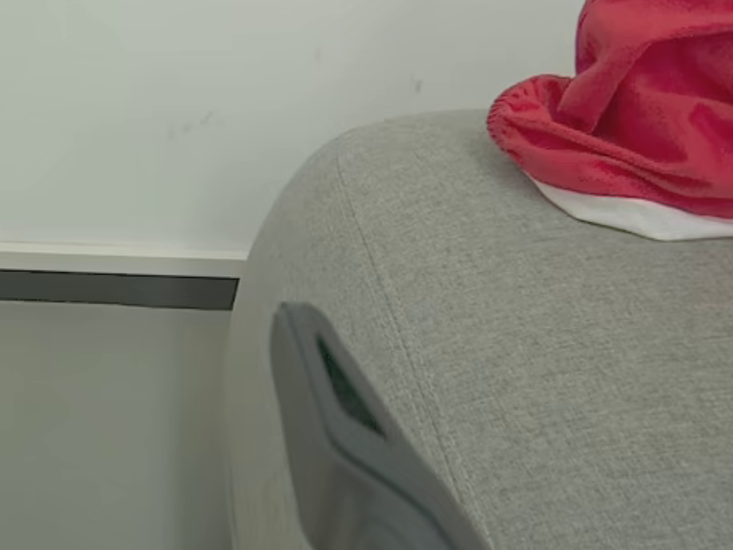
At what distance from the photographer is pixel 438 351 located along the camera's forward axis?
31.7 cm

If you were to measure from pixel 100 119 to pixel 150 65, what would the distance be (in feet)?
0.226

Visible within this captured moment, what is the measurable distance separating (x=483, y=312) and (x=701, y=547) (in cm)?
11.1

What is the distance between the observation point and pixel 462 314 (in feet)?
1.072

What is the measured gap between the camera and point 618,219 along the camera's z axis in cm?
35.8

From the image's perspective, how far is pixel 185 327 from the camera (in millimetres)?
795

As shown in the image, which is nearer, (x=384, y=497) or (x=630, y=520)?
(x=384, y=497)

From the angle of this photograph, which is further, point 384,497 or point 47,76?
point 47,76

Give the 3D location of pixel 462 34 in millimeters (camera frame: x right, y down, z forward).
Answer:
(76, -203, 705)

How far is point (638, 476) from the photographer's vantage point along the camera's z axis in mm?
263

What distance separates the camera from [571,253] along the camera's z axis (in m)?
0.349

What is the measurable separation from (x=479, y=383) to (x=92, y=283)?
568mm

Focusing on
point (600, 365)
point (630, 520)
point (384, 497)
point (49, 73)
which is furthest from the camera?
point (49, 73)

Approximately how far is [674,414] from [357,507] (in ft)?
0.734

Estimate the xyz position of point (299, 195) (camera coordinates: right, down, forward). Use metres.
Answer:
(-0.038, -0.046, 0.454)

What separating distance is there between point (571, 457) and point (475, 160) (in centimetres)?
18.5

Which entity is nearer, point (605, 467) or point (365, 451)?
point (365, 451)

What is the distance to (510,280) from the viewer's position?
0.337 metres

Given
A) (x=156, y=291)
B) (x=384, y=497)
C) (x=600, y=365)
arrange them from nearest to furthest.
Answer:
1. (x=384, y=497)
2. (x=600, y=365)
3. (x=156, y=291)

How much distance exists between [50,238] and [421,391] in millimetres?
545

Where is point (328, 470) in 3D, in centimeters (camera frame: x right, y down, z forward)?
(-0.4, 2.0, 8.3)

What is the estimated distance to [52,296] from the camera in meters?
0.772

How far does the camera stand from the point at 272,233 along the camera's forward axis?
0.461m
